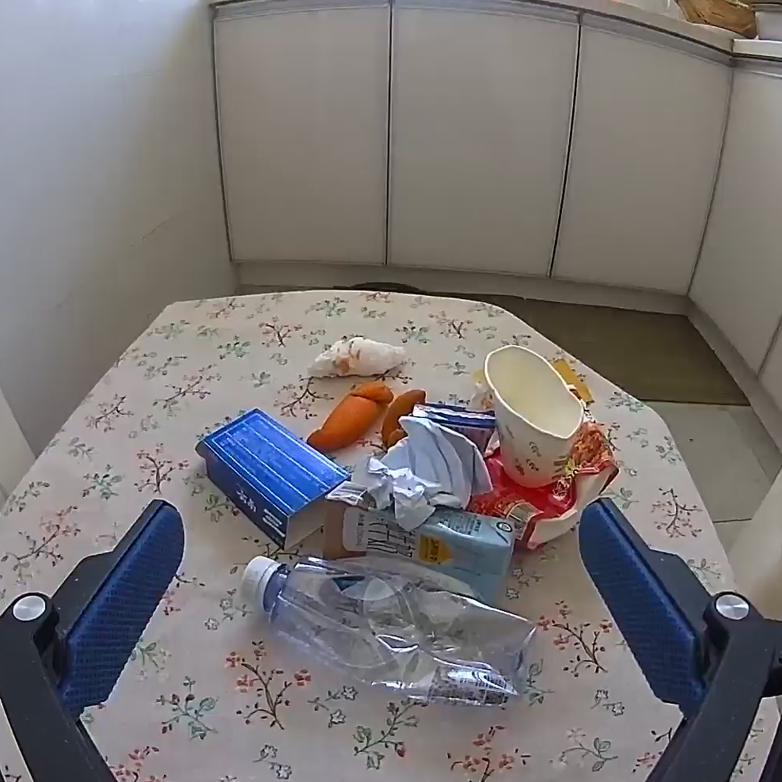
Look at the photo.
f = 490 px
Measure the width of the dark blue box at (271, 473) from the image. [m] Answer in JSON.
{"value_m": 0.07}
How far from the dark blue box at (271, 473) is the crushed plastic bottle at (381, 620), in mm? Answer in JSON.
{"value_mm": 132}
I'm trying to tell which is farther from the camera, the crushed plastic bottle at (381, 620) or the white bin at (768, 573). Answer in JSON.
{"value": "white bin"}
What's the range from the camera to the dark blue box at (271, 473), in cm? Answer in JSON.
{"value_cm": 34}
